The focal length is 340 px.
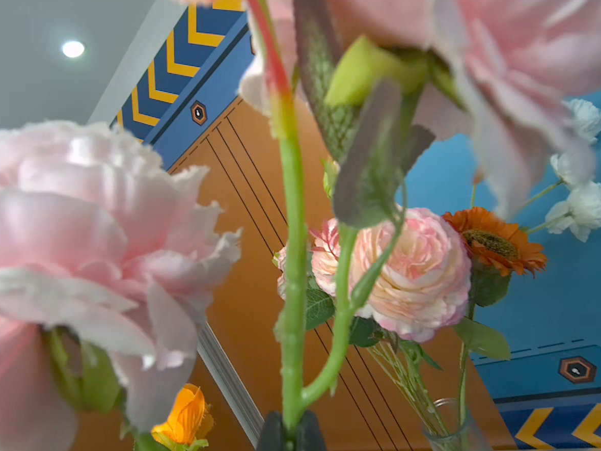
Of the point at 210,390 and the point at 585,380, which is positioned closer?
the point at 585,380

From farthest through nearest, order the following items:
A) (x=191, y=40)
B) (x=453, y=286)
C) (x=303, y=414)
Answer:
1. (x=191, y=40)
2. (x=453, y=286)
3. (x=303, y=414)

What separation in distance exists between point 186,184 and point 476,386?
2.263 ft

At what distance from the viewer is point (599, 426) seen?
53.5 cm

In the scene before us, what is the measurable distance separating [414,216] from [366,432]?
2.371 ft

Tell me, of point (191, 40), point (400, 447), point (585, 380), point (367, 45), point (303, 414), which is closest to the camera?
point (367, 45)

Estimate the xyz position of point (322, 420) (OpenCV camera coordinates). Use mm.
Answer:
(53, 447, 833)

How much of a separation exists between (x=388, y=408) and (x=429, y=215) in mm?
641

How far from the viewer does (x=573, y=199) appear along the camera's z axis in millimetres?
347

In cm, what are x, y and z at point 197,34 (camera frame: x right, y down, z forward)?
(-19.9, -34.1, 65.9)

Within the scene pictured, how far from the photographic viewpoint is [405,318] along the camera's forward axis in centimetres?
19.1

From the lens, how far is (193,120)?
0.731 m

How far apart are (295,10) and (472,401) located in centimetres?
72.6

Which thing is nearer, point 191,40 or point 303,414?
point 303,414

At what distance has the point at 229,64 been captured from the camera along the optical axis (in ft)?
2.120

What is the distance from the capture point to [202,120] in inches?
28.34

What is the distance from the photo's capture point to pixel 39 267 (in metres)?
0.063

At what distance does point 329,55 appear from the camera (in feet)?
0.212

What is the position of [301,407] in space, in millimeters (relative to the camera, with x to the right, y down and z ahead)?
(0, 44, 88)

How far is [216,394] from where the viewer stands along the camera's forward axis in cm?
91.2

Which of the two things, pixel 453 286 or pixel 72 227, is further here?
pixel 453 286

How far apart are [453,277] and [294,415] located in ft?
0.452

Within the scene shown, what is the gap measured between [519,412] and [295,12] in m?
0.726
